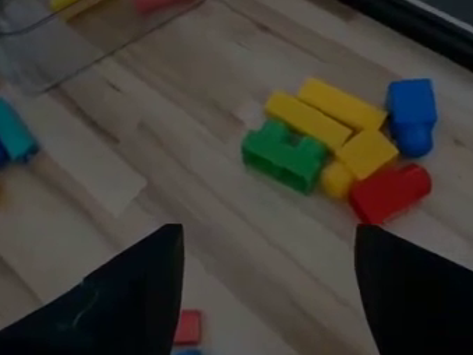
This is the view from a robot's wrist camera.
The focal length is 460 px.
If I drag the red block at (388, 192) straight toward the yellow brick at (307, 120), which way does it move in the image, right or left?
Options: left | right
left

Which way should the camera pan to push the red block at (388, 192) further from the centre of the view, left or right?
Options: left | right
left

Which direction, left or right, do you sweep the yellow brick at (307, 120) to get it closer to the gripper, as the camera sees it?
Options: left | right
left

With the gripper at the image centre, which of its sides is more likely to bump the long yellow block at (370, 153), right or left?
Options: left | right
right

Taking image rows numbered from the top, is the row of the yellow brick at (307, 120) minus the row of the red block at (388, 192) positive or negative?
Options: positive | negative
negative

